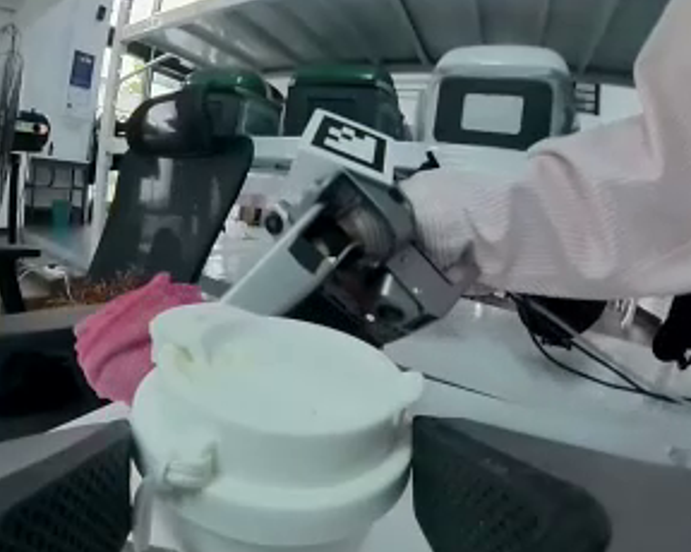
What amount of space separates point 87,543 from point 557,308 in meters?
0.672

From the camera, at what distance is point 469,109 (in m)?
0.720

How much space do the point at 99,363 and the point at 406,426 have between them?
0.128 metres

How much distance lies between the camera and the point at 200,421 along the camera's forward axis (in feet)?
0.252

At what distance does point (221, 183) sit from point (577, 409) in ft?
2.576

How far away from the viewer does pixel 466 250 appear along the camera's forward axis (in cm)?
24.8

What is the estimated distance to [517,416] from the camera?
1.600 ft

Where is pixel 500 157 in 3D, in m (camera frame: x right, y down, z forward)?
(0.282, -0.207, 0.628)

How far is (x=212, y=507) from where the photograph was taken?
64 millimetres

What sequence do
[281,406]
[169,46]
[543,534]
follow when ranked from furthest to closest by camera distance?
[169,46] > [281,406] > [543,534]

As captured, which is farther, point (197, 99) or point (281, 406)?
point (197, 99)

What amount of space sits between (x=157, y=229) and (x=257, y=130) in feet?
1.498

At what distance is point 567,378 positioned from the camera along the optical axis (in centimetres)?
68.2

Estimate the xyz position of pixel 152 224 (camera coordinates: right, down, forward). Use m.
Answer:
(-0.451, -0.121, 0.766)

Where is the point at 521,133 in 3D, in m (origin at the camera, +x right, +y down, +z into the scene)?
(0.355, -0.273, 0.674)

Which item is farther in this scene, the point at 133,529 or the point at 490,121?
the point at 490,121

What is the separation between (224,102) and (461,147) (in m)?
0.701

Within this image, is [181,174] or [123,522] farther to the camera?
[181,174]

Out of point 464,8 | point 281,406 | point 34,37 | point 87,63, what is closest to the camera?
point 281,406

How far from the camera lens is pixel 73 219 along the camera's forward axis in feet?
11.532

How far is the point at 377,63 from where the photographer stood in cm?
128.6

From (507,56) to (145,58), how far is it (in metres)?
5.567

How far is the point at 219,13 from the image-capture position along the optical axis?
847 mm
